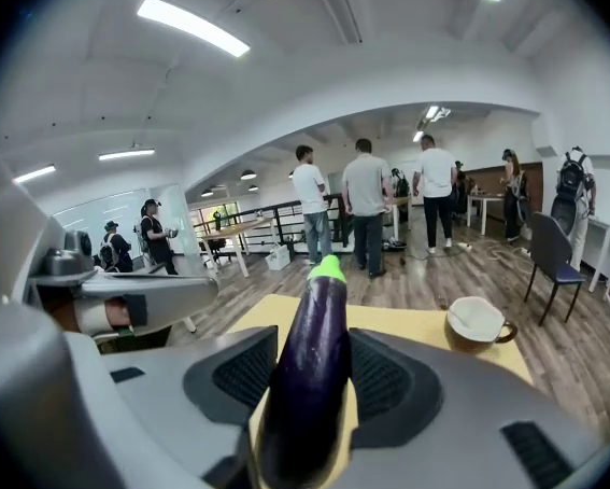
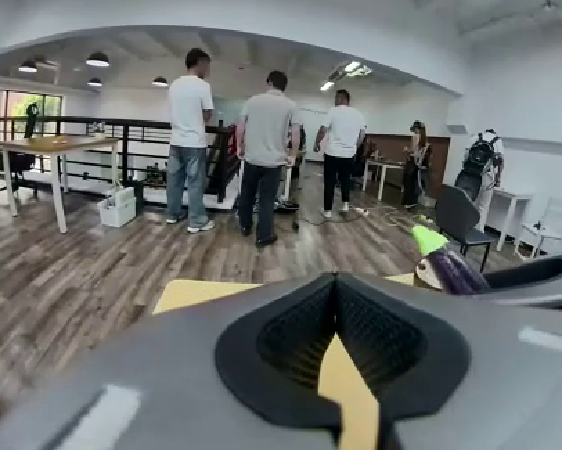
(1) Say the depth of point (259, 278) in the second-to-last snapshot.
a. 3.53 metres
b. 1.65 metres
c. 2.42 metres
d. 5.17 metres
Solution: c
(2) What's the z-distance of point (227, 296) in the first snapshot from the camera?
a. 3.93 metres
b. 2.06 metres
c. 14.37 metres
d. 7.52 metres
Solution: b
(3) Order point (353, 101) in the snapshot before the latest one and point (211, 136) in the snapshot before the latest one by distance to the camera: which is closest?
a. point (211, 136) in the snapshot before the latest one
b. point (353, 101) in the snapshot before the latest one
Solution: b
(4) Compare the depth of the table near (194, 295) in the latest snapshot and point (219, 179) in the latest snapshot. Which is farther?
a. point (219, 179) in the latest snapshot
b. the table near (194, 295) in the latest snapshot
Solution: a
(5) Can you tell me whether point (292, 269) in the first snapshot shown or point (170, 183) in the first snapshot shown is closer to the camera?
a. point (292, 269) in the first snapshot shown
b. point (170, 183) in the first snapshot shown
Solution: a
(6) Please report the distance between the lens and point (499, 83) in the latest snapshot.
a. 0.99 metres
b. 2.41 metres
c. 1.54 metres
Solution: c
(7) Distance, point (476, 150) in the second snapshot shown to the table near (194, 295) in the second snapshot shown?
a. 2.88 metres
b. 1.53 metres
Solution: a
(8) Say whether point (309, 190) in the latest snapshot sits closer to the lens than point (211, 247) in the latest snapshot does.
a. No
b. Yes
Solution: a
